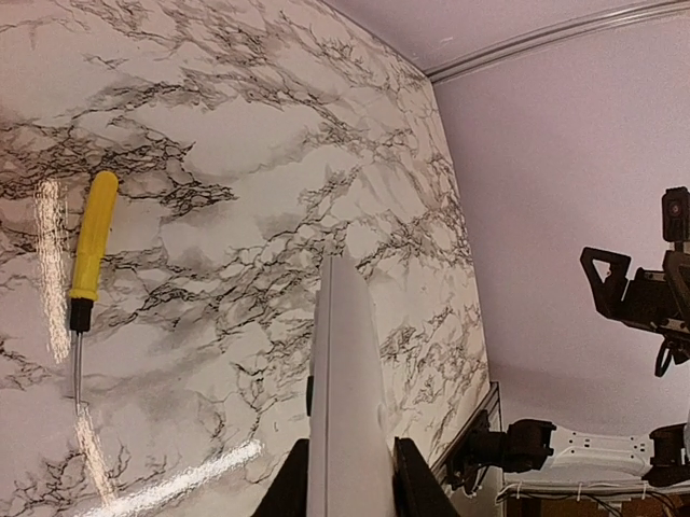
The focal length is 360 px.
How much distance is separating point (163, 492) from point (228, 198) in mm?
227

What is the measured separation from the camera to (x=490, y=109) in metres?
0.711

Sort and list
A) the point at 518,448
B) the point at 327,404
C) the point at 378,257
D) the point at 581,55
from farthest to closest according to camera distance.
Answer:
the point at 581,55 → the point at 518,448 → the point at 378,257 → the point at 327,404

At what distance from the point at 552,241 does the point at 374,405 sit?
70.6 cm

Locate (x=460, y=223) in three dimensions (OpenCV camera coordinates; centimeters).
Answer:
(21.9, -8.5, 70.6)

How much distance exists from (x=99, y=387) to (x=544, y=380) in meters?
0.781

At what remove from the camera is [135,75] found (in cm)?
21.8

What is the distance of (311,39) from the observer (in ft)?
1.323

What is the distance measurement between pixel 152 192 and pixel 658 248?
2.605 ft

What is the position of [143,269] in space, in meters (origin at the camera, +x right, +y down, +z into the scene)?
(-0.138, 0.003, 0.215)

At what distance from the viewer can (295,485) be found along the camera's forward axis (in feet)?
0.224

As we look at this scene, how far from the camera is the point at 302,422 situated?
0.301m

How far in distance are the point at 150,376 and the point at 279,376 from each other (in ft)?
0.375

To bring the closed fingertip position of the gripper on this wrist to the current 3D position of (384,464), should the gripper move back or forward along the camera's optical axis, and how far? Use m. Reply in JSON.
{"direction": "back", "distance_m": 0.021}

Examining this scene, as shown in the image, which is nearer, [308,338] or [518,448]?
[308,338]

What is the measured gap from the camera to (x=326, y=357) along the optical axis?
0.096 m

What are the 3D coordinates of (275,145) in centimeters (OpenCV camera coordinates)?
(-7.3, -11.5, 33.1)

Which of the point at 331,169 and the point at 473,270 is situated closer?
the point at 331,169

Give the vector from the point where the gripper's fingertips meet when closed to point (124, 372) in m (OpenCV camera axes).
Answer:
(-0.144, 0.014, 0.099)

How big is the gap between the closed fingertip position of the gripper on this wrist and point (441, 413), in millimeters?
480

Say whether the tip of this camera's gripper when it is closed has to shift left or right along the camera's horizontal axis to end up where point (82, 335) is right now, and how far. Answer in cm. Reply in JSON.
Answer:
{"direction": "left", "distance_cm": 16.2}

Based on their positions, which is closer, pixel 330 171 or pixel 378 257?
pixel 330 171

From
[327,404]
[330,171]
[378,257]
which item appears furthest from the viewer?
[378,257]

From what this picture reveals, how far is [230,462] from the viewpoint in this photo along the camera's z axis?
0.778ft

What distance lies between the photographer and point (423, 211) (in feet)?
1.856

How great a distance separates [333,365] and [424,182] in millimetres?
543

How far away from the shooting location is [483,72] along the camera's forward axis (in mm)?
710
